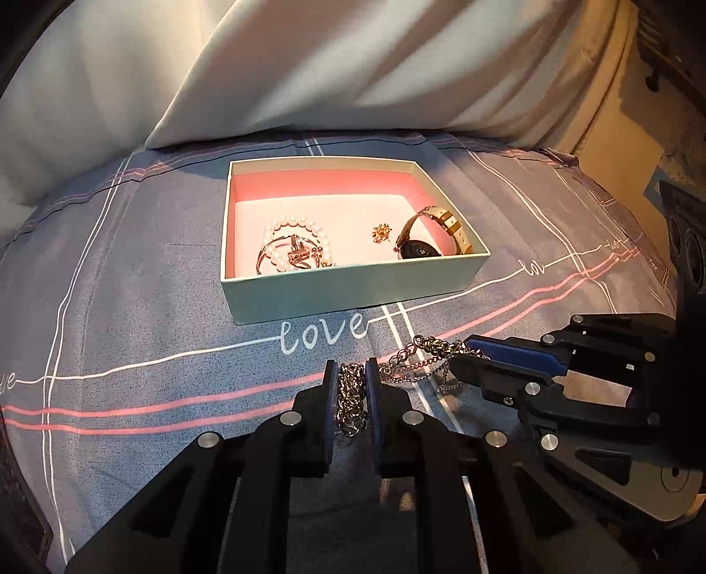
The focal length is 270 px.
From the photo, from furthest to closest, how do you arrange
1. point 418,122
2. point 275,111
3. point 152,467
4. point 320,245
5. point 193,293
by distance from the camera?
point 418,122, point 275,111, point 320,245, point 193,293, point 152,467

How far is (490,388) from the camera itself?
108 millimetres

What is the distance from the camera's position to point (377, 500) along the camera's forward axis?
0.120 meters

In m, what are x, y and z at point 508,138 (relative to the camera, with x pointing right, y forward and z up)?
(0.405, 0.531, 0.412)

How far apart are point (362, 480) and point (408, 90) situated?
420mm

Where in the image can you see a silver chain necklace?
(351, 398)

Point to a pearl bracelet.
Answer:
(298, 230)

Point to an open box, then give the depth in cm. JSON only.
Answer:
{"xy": [353, 289], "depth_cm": 18.1}

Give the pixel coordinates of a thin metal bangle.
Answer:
(276, 252)

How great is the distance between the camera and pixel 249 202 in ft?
0.836

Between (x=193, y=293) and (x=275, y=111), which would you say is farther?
(x=275, y=111)

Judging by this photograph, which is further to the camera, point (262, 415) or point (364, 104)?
point (364, 104)

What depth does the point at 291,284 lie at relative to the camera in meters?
0.158

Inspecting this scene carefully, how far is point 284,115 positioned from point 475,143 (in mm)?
400

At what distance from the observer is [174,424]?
12.5 centimetres

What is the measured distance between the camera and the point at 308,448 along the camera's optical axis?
0.231 ft

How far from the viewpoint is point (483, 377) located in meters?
0.115

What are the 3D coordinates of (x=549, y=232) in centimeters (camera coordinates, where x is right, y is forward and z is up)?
(29.3, 31.9, 9.7)

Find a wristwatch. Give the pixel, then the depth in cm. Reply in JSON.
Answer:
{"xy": [426, 239], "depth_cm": 27.0}

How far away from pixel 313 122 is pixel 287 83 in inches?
3.70

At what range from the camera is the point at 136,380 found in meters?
0.134

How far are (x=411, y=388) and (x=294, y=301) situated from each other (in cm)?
9.7

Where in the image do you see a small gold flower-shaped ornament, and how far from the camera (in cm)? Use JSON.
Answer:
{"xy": [381, 233], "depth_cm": 25.4}
